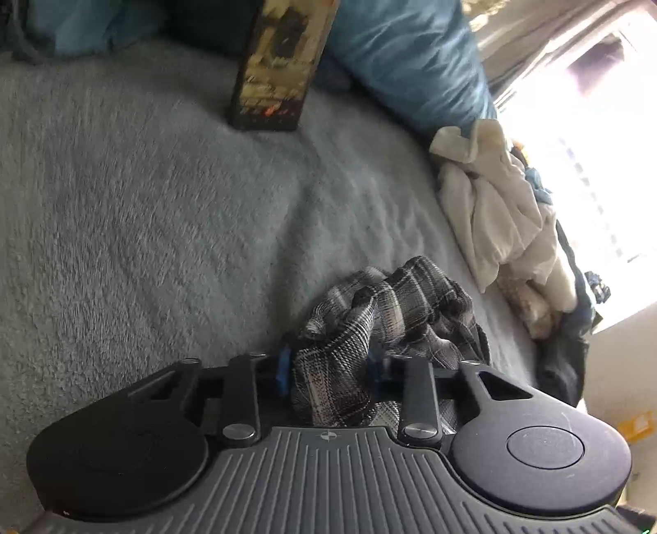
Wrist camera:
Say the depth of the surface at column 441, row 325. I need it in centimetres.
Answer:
Approximately 21.0 centimetres.
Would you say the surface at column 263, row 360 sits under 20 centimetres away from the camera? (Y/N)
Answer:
Y.
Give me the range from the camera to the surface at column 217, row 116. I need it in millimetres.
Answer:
Approximately 206 millimetres.
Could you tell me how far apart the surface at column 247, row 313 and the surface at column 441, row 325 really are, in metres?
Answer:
Approximately 0.137 metres.
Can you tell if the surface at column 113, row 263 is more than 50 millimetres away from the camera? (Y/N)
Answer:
Y.
